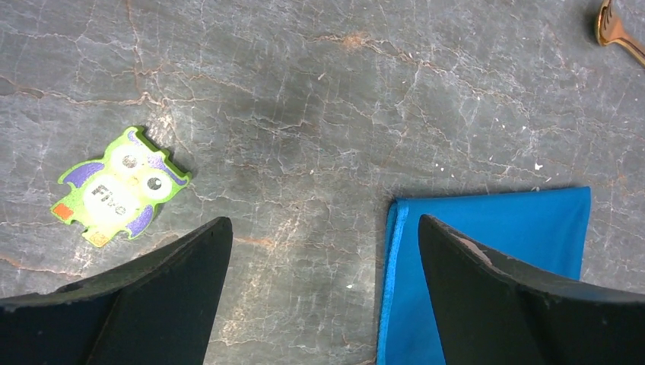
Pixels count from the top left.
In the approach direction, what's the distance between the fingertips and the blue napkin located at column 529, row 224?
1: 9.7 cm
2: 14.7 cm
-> 1
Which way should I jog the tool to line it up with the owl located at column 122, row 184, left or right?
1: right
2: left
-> 2
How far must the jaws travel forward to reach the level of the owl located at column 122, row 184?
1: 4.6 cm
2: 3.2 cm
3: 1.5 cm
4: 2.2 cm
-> 1
